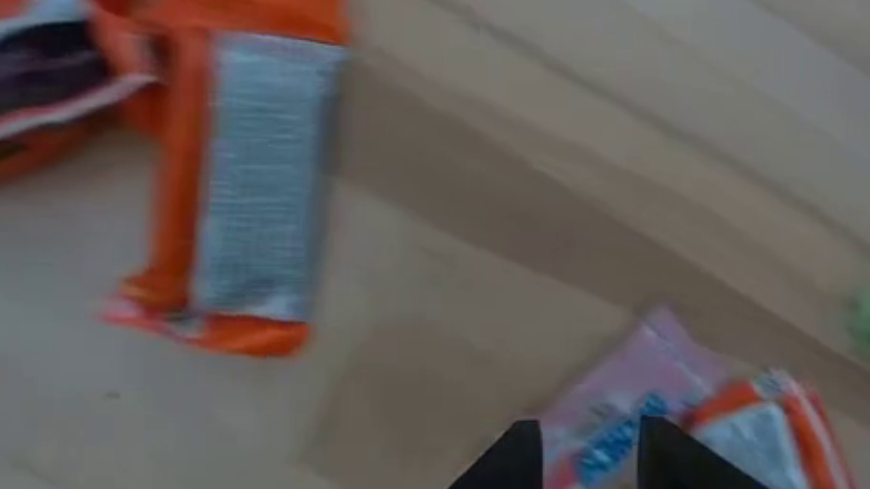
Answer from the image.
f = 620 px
What is the forward (approach-axis) distance from the jaw tips to the orange pack near (25, 58) (m)? Round it. Reply in plain English.
Answer:
Approximately 0.04 m.
How far should the hand move laterally to line up with the orange pack near (25, 58) (m)? Round it. Reply in plain English.
Answer:
0.11 m left to line up with the orange pack near (25, 58).
Which way, up or down in the wrist camera picture, should the jaws move so they point straight at the orange pack near (25, 58)? Reply in plain English.
Answer:
That's a move up.
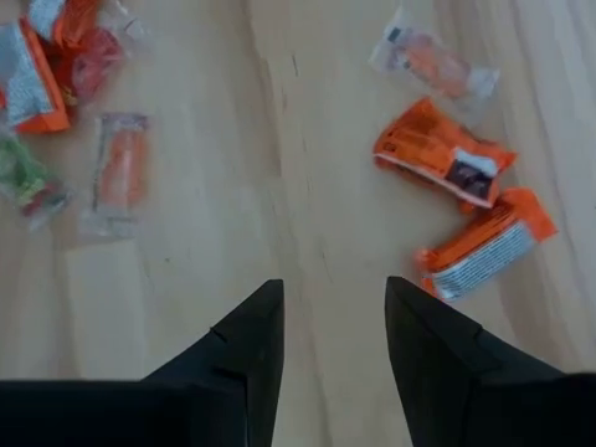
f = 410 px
What is the forward (approach-axis) distance from the jaw tips to the orange packet near (502, 235) (m)? Round it. Reply in plain English.
Answer:
Approximately 0.11 m.
How far should the hand move laterally to line up with the orange packet near (502, 235) (m)? Round it. Reply in plain English.
Answer:
0.11 m right to line up with the orange packet near (502, 235).
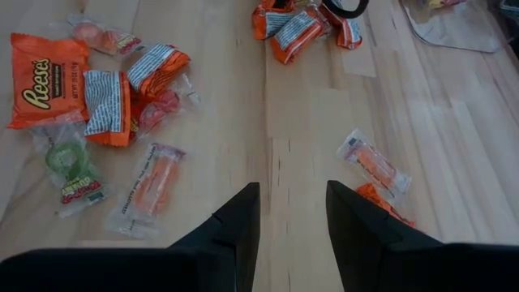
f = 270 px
What is the forward (approach-axis) distance from the jaw tips to the orange packet near (49, 61) (m)? Round it. Reply in plain English.
Answer:
Approximately 0.13 m.
How far should the hand move laterally to line up with the orange packet near (49, 61) (m)? Round it. Reply in plain English.
Answer:
0.18 m left to line up with the orange packet near (49, 61).
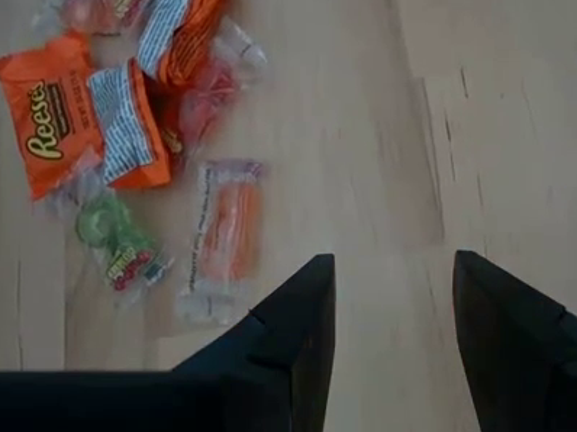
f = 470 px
What is the forward (approach-axis) distance from the jaw tips to the orange wrapper group near (42, 74) (m)? Round it. Reply in plain English.
Answer:
Approximately 0.16 m.
How far should the hand move laterally to line up with the orange wrapper group near (42, 74) (m)? Round it. Reply in plain English.
Answer:
0.17 m left to line up with the orange wrapper group near (42, 74).
